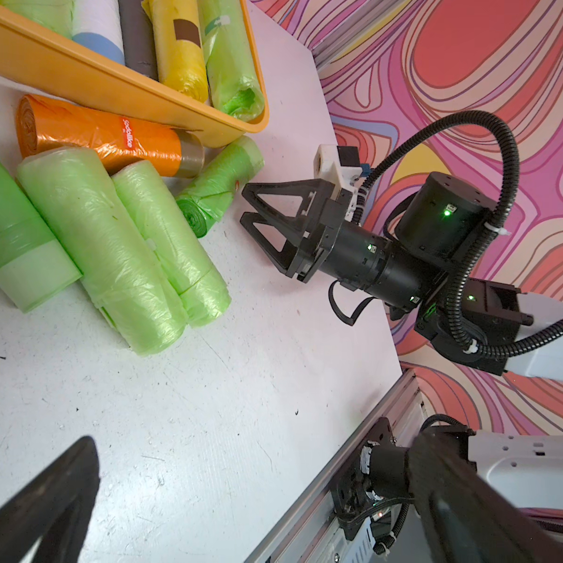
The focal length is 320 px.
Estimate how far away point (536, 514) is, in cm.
58.2
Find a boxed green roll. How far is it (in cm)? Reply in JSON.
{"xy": [63, 177], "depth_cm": 19.9}
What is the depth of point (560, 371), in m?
0.28
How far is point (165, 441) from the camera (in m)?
0.26
